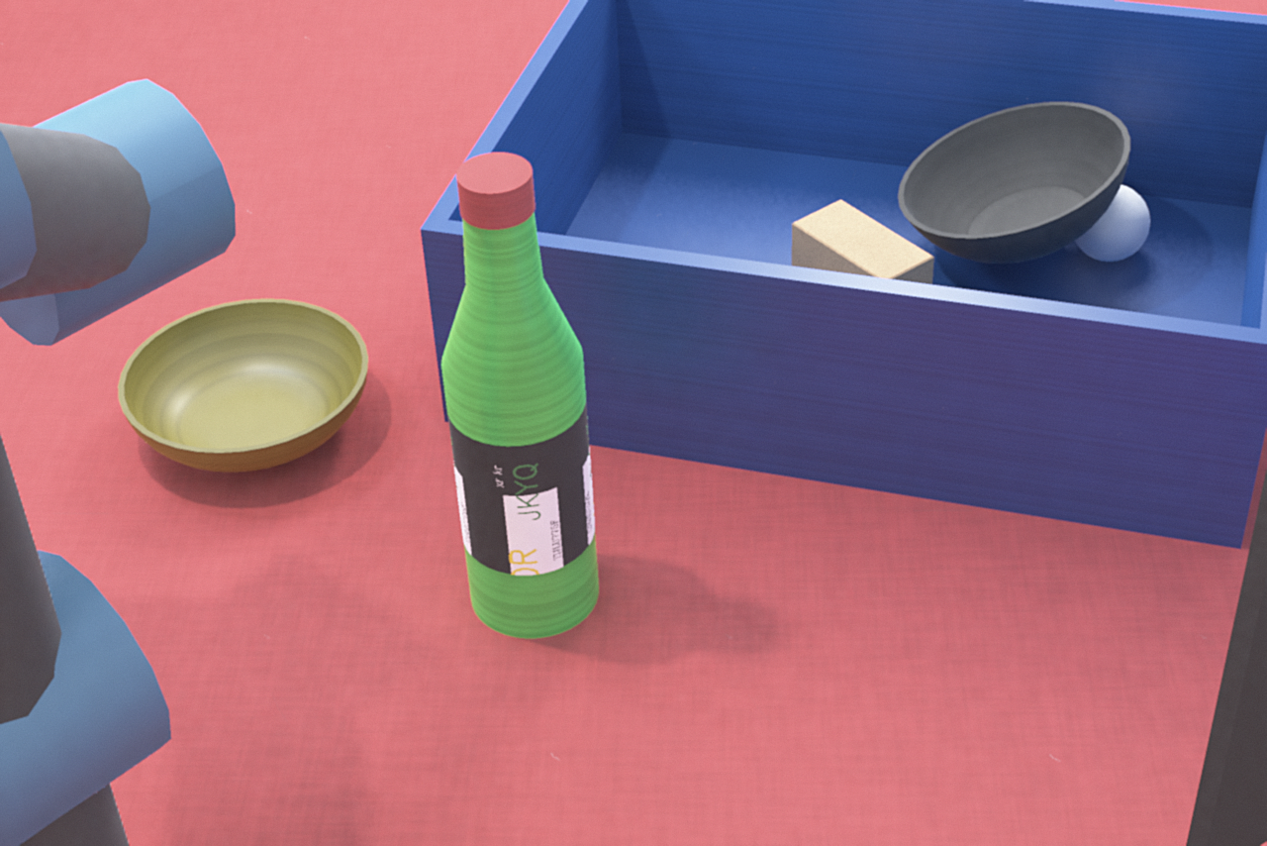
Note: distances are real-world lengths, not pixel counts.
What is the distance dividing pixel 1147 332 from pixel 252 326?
1.539 feet

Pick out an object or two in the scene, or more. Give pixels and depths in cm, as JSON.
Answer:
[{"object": "bottle", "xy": [518, 417], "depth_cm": 83.2}]

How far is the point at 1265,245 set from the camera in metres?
0.941

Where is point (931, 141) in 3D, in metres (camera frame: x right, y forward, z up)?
(0.177, 1.188, 0.167)

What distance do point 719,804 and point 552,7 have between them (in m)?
0.711

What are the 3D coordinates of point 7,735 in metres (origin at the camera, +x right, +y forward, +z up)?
(-0.189, 0.605, -0.094)

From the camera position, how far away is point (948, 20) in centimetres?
113.5

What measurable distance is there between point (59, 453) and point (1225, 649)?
58.2 cm

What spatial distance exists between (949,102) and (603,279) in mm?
318

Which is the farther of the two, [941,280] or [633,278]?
[941,280]

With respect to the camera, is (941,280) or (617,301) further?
(941,280)

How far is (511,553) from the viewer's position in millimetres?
882

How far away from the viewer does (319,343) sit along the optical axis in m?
1.062

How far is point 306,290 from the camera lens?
1.133m

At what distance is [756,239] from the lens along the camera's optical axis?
1150 mm

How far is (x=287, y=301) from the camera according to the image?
1064mm

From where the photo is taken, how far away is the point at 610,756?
85.9 cm

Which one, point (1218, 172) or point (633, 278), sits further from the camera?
point (1218, 172)
